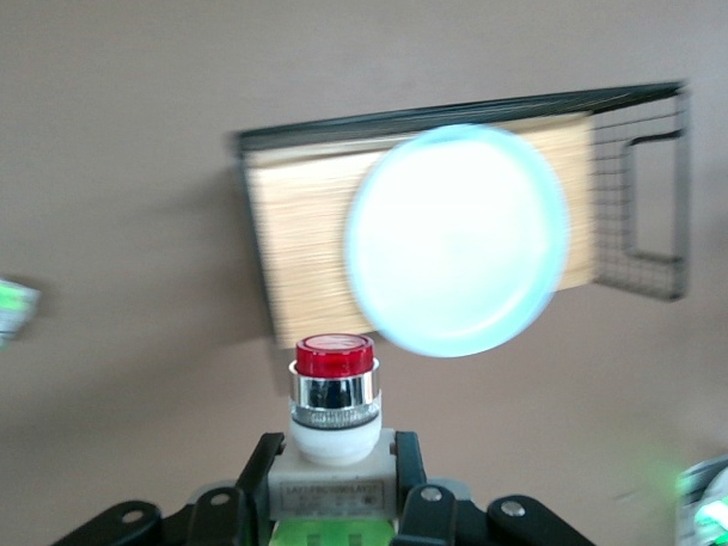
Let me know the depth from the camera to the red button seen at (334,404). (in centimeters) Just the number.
13.1

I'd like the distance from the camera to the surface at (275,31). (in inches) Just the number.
18.6

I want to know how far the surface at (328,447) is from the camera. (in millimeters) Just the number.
131

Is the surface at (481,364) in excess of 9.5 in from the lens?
Yep

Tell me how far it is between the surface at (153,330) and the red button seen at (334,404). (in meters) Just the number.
0.422

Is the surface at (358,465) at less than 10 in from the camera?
Yep

